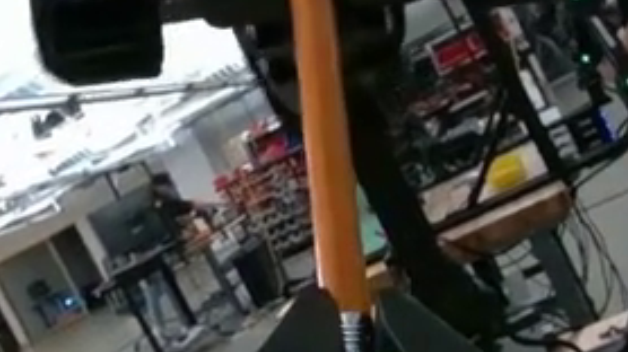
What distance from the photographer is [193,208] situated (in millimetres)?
5253

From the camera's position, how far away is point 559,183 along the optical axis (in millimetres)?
1703

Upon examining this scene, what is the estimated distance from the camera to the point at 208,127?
5287 millimetres

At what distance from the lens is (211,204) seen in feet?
17.335

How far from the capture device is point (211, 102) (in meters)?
5.301

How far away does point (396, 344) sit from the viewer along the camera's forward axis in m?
0.085

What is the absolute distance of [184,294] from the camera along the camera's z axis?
530.0cm

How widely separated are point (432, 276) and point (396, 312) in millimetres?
597

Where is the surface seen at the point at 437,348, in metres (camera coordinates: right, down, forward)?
(0.014, 0.020, 0.083)

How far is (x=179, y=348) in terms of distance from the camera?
17.563ft

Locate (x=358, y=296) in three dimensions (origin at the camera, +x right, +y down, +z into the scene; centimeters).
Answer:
(0.6, 1.7, 10.2)

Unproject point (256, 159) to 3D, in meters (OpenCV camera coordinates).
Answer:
(-0.424, -0.121, 5.390)

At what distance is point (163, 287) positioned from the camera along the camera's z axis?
5.261 metres
